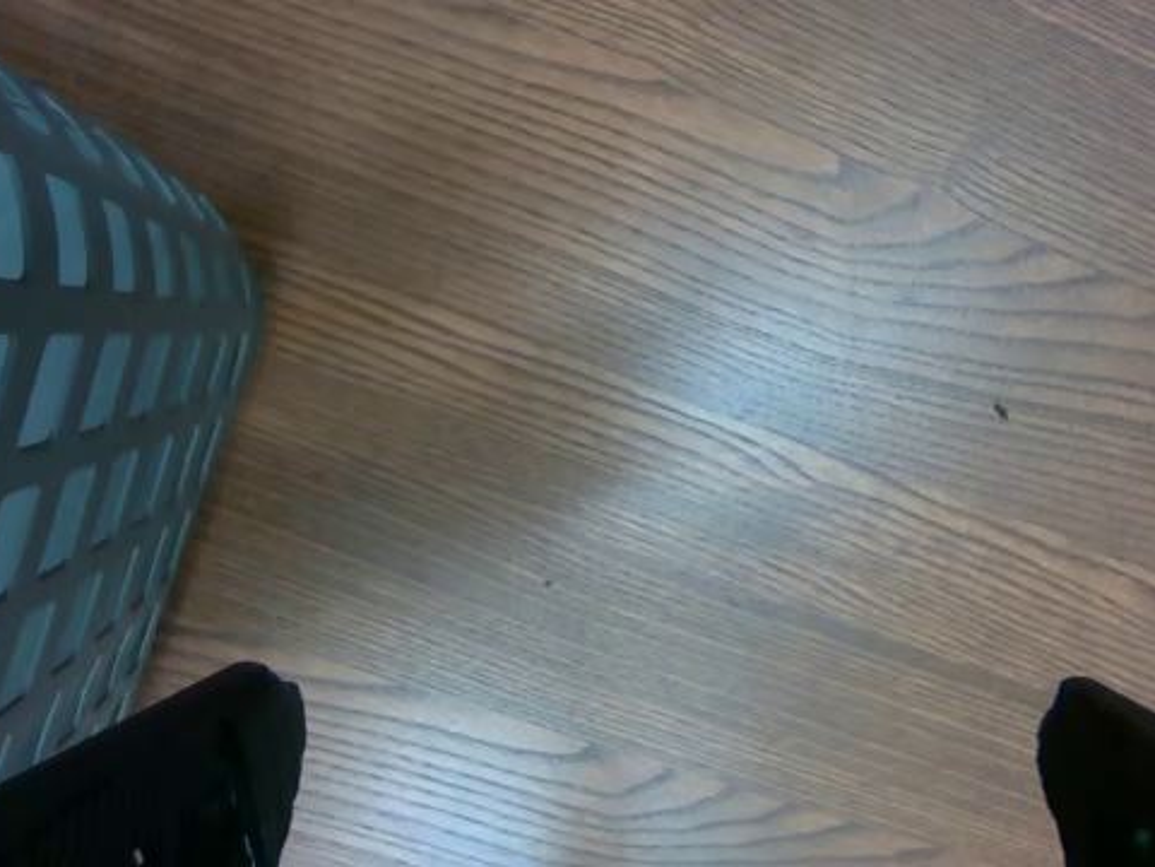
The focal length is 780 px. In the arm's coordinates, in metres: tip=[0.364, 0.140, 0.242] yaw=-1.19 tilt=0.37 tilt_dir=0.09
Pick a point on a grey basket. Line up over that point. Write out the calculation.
Grey basket: at (75, 311)
Going straight down, the gripper lands at: (600, 457)
Offset right in the image ≈ -0.116 m
Offset up in the image ≈ 0.052 m
Image right, in the arm's axes = (cos(yaw), sin(yaw)) = (cos(-1.19), sin(-1.19)) = (0.372, -0.928)
Image up, in the arm's axes = (-sin(yaw), cos(yaw)) = (0.928, 0.372)
Move = offset right · image right + offset up · image up = -0.116 · (0.372, -0.928) + 0.052 · (0.928, 0.372) = (0.005, 0.127) m
Goal = tip + move = (0.364, 0.140) + (0.005, 0.127) = (0.369, 0.267) m
Length of the move = √(0.005² + 0.127²) = 0.127 m
Lined up already (within 0.02 m)? 0.127 ≥ 0.02, so no
